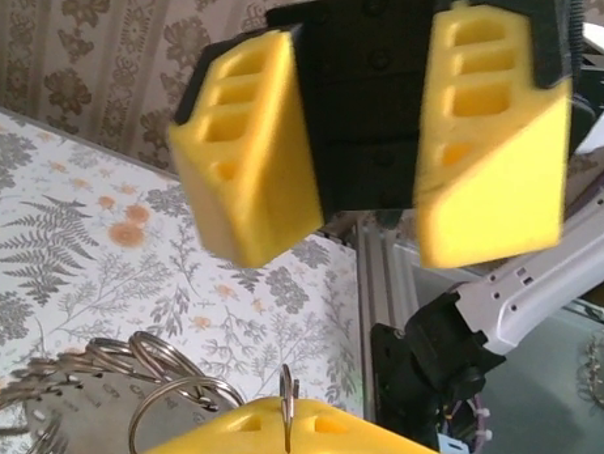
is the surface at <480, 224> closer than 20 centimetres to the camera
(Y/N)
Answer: Y
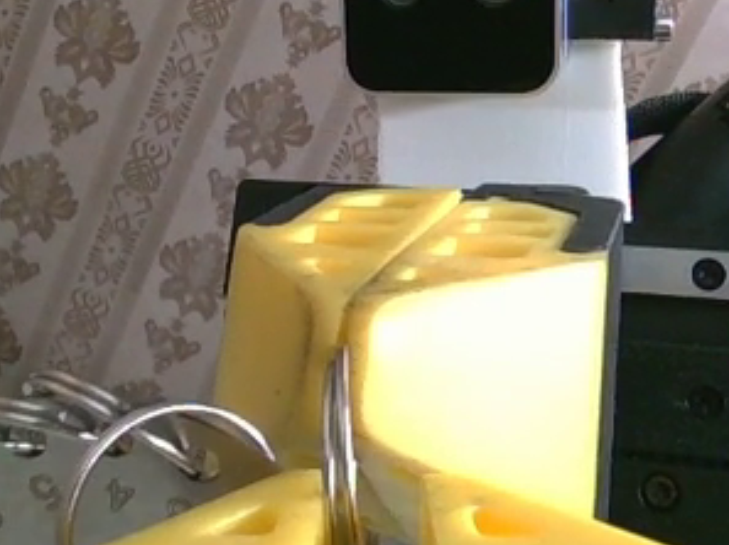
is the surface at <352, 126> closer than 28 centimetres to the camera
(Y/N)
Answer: N
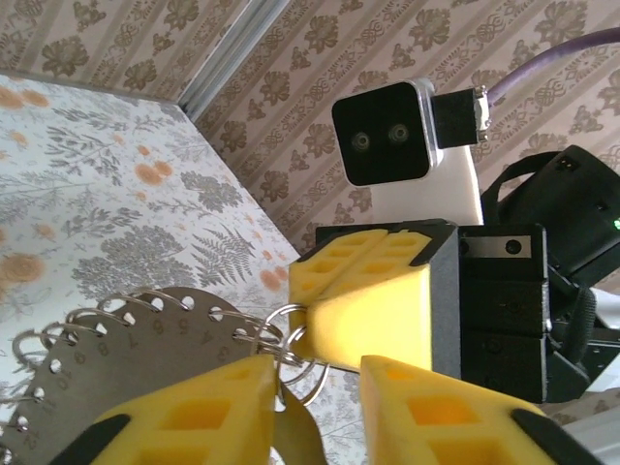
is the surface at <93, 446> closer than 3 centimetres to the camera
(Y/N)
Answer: N
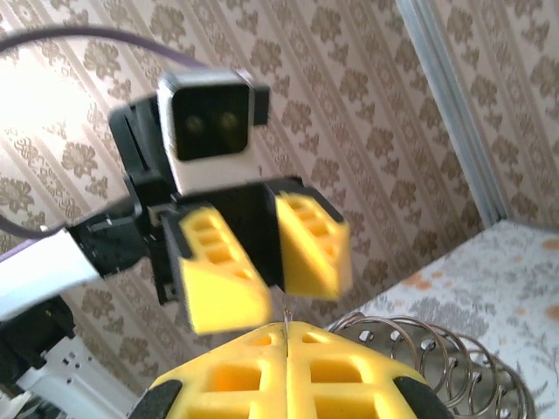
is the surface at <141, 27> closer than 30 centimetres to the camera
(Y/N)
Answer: N
